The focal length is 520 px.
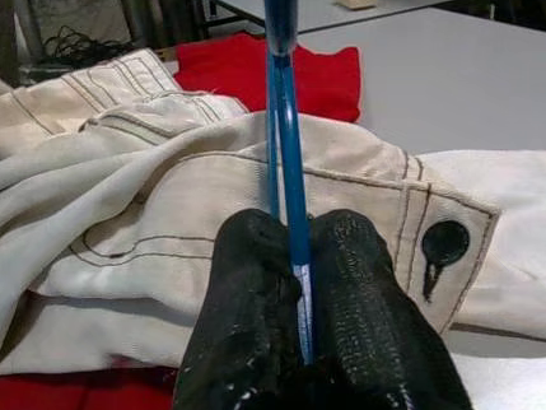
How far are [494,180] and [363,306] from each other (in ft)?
0.859

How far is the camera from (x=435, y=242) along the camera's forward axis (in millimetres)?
185

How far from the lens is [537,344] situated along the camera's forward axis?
0.209 metres

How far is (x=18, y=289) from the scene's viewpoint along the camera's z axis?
0.590 feet

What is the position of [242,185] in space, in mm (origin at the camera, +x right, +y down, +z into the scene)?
(-10, -7, 175)

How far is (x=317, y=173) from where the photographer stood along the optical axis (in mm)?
179

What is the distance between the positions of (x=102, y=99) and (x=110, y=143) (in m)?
0.161

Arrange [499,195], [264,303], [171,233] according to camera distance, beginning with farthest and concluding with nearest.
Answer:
[499,195]
[171,233]
[264,303]

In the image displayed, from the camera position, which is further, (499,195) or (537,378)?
(499,195)

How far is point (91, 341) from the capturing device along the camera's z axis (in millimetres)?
182

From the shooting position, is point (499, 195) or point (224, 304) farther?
point (499, 195)

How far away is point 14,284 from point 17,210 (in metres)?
0.027

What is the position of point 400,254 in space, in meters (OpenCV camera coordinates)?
(0.045, 0.017, 0.182)

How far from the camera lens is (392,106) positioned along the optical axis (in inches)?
17.38

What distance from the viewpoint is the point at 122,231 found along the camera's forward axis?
185mm

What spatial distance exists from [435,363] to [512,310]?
6.67 inches

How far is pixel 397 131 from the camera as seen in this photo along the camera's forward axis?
15.62 inches
